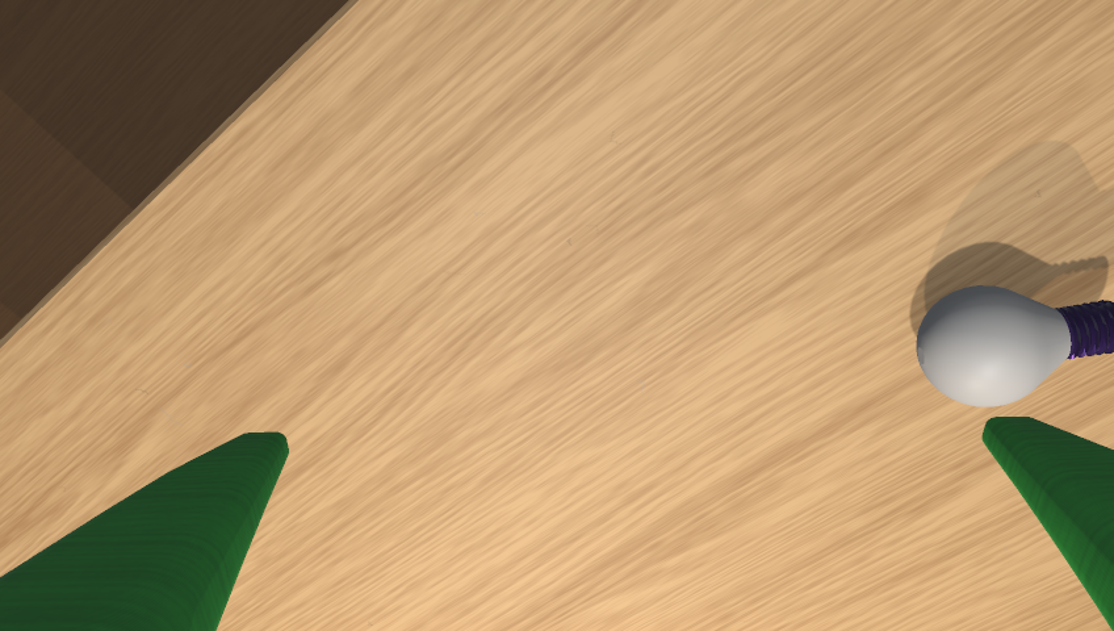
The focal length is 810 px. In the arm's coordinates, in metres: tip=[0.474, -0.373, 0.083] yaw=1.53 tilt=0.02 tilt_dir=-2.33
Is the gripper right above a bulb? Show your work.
Bulb: at (1005, 342)
Spot straight below the gripper: (595, 140)
Offset right in the picture ≈ 0.118 m
Offset up in the picture ≈ -0.052 m
Picture right, in the arm's axes = (cos(yaw), sin(yaw)) = (cos(1.53), sin(1.53)) = (0.041, 0.999)
Picture up, in the arm's axes = (-sin(yaw), cos(yaw)) = (-0.999, 0.041)
Move = offset right × picture right + offset up × picture up = 0.118 × (0.041, 0.999) + (-0.052) × (-0.999, 0.041) = (0.057, 0.116) m
Goal = tip + move = (0.474, -0.373) + (0.057, 0.116) = (0.531, -0.257) m
Length of the move = √(0.057² + 0.116²) = 0.129 m
Lined up (within 0.02 m)? 0.129 ≥ 0.02, so no
